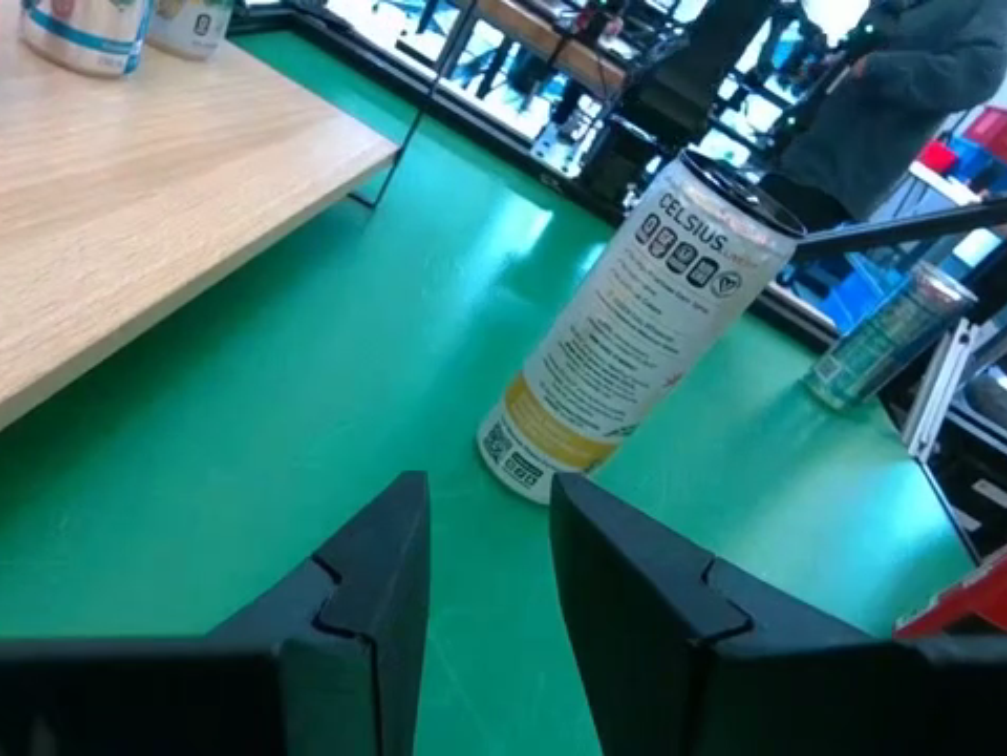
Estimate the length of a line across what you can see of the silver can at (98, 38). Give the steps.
Actual size ≈ 5.2 cm
Opposite edges: (24, 38), (143, 38)
Apparent size = 143 − 24 = 119 px
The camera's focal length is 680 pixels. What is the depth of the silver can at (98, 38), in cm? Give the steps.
Depth = focal length × actual size / apparent size = 680 × 5.2 / 119 = 29.7 cm
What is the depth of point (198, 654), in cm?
3.5
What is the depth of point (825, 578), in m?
0.41
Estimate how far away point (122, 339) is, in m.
0.22
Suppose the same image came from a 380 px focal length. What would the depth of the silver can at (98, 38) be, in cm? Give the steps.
Depth = focal length × actual size / apparent size = 380 × 5.2 / 119 = 16.6 cm
